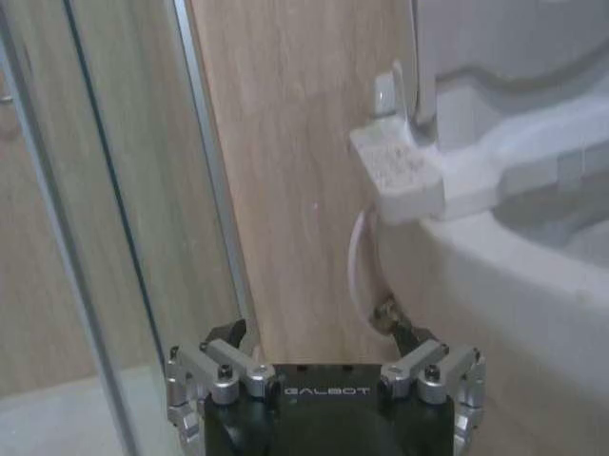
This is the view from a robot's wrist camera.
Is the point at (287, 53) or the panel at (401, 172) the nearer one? The panel at (401, 172).
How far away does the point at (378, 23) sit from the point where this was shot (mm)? 711 millimetres.
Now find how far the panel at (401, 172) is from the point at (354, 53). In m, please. 0.431 metres.
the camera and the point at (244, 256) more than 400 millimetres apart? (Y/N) Y.
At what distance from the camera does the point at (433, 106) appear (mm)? 425 millimetres.
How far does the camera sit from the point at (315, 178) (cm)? 75.8 centimetres.
